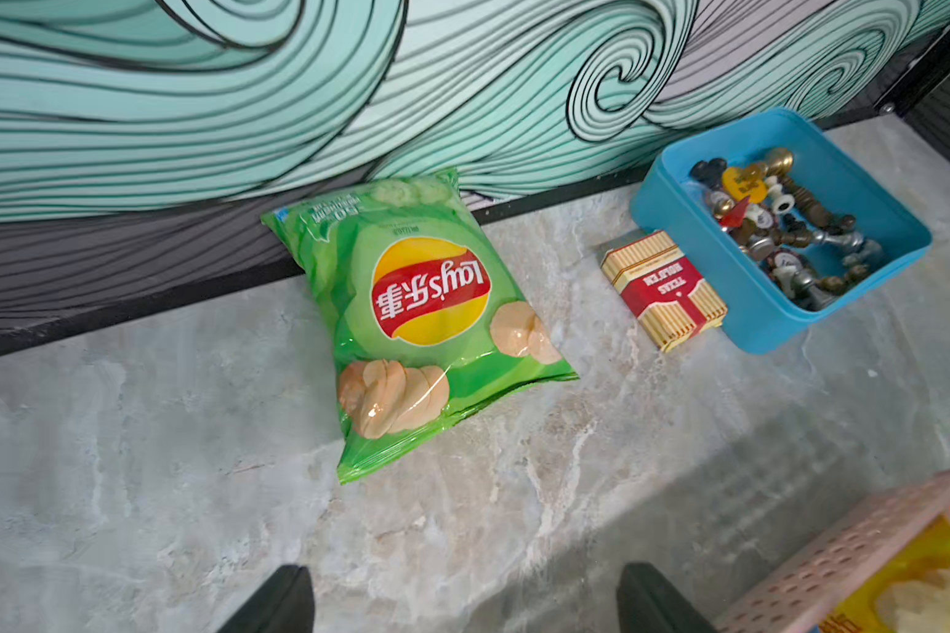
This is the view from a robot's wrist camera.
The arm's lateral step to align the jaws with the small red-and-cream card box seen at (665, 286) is 0.173 meters right.
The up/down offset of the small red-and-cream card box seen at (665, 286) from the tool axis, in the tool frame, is 0.028 meters down.
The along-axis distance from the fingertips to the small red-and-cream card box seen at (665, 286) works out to 0.279 meters.
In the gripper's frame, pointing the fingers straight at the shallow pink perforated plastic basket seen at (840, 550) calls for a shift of 0.231 meters right and 0.129 meters down.
